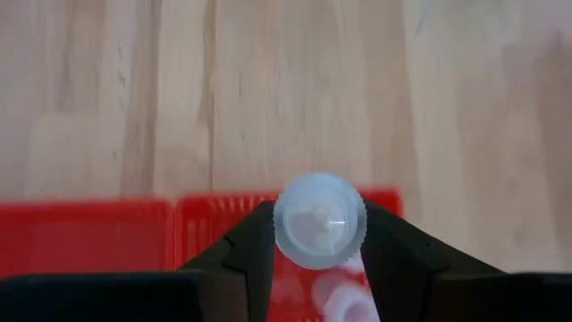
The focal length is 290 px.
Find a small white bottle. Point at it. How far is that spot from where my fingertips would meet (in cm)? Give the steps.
Where the fingertips would meet: at (315, 211), depth ~ 10.9 cm
Small white bottle: at (319, 220), depth ~ 8.9 cm
Forward = object depth - fingertip depth = 8.9 - 10.9 = -2.0 cm
Right of the fingertips ~ -0.1 cm
Down from the fingertips ~ -0.1 cm
Straight-line distance = sqrt(forward**2 + right**2 + down**2) = sqrt((-2.0)**2 + (-0.1)**2 + (-0.1)**2) = 2.0 cm
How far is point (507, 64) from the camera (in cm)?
30.2
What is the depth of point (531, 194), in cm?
28.2
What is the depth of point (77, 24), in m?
0.24
